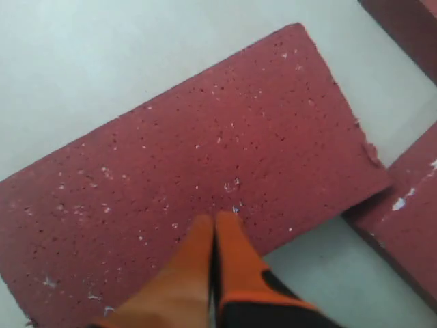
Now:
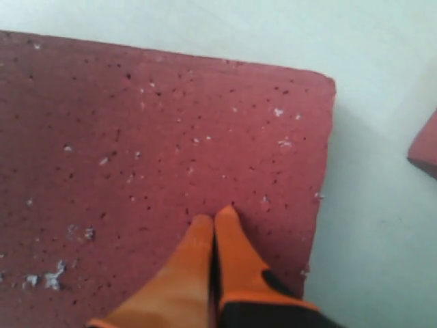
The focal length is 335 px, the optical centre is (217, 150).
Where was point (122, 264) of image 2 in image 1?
[158, 243]
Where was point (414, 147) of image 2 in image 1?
[347, 213]
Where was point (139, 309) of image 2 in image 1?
on the gripper
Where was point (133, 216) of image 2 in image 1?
[172, 215]
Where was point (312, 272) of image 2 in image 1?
hidden
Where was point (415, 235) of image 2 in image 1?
[338, 271]
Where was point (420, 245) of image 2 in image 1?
[340, 279]
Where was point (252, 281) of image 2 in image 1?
on the gripper
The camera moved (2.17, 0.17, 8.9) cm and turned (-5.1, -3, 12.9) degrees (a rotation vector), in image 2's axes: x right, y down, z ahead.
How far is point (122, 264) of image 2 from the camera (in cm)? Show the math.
Match in image 1: (158, 243)
Lens distortion: small
Without the rotation = (158, 243) rotated by (5.1, 3, -12.9) degrees = (195, 220)
Parallax in x = 195 - 122 = 73 px
Pixels from centre = 195 - 217 = -22 px
Depth = (focal length * move right - pixels from centre * move ahead) / parallax = (335 * 2.17 - (-22) * 8.9) / 73 = (726.95 - (-195.8)) / 73 = 922.75 / 73 = 12.6 cm
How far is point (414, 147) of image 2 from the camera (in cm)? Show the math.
Match in image 1: (347, 213)
Lens distortion: small
Without the rotation = (347, 213) rotated by (5.1, 3, -12.9) degrees = (374, 151)
Parallax in x = 374 - 414 = -40 px
Pixels from centre = 374 - 217 = 157 px
Depth = (focal length * move right - pixels from centre * move ahead) / parallax = (335 * 2.17 - 157 * 8.9) / (-40) = (726.95 - 1397.3) / (-40) = -670.35 / (-40) = 16.8 cm
